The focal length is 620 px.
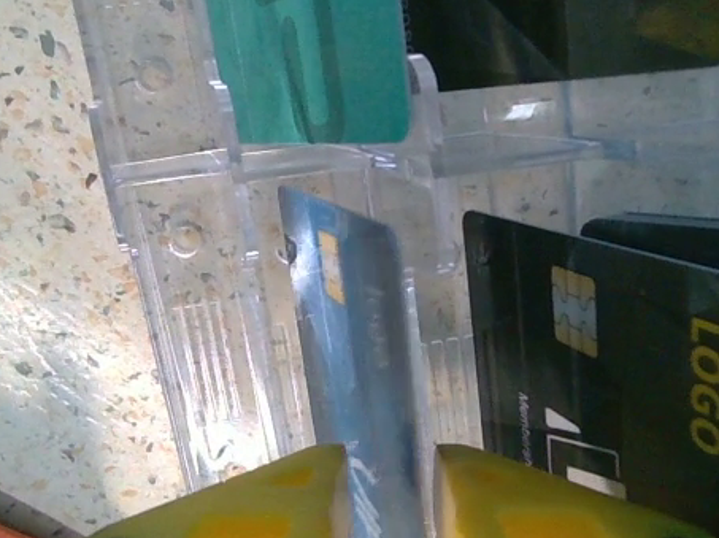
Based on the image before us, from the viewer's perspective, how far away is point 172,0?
0.131 meters

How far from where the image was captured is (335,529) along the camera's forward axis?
7.3 cm

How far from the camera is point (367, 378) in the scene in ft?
0.295

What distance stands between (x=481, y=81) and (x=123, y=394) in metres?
0.119

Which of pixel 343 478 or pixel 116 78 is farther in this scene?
pixel 116 78

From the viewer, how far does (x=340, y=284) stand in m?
0.089

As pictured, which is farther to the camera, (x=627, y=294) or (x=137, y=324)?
(x=137, y=324)

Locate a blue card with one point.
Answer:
(346, 318)

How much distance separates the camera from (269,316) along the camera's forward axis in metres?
0.153

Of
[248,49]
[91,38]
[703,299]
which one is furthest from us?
[91,38]

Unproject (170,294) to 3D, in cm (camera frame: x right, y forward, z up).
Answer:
(-4.4, 14.9, -0.6)

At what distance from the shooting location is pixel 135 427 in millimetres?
157

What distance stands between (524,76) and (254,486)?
2.34 inches

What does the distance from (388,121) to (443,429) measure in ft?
0.349

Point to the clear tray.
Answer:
(173, 175)

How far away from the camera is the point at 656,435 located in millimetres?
73

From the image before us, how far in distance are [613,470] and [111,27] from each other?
12.6 centimetres

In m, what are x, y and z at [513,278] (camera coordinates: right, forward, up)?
(0.023, 0.093, -0.001)

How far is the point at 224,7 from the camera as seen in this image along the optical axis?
101mm
